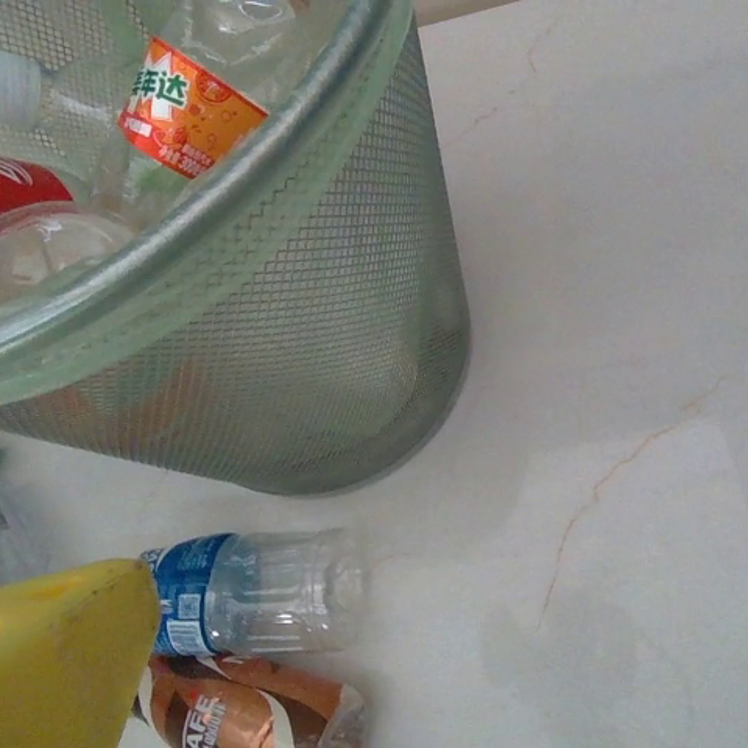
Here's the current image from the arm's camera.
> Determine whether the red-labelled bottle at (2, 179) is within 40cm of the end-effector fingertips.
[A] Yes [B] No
A
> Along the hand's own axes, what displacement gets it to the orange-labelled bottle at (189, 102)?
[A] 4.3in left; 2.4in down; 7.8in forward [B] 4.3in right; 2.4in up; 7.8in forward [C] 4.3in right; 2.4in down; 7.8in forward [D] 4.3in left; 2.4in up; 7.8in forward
D
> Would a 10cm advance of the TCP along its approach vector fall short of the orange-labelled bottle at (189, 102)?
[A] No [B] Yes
B
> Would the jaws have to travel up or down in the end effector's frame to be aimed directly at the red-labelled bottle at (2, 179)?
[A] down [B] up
B
